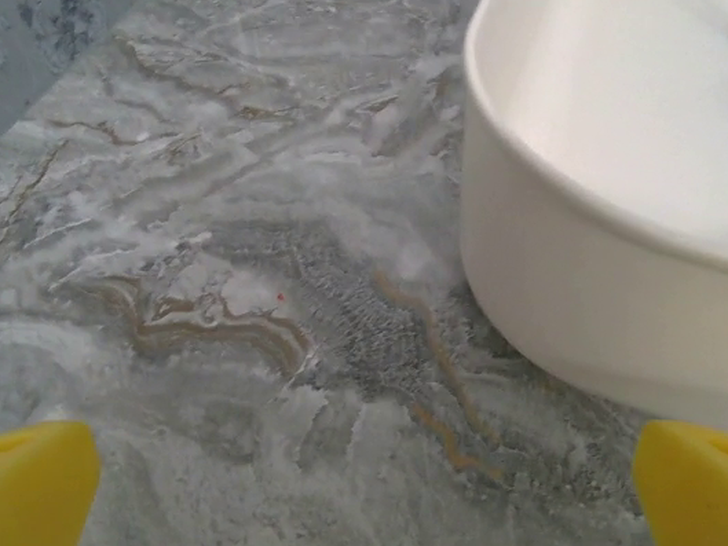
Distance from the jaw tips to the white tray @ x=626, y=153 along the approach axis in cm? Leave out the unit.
12.4
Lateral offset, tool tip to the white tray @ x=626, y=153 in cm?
right 9.6
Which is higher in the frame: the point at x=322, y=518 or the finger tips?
the finger tips
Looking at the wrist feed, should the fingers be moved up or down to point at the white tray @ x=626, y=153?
up
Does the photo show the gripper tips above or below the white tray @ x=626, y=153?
below
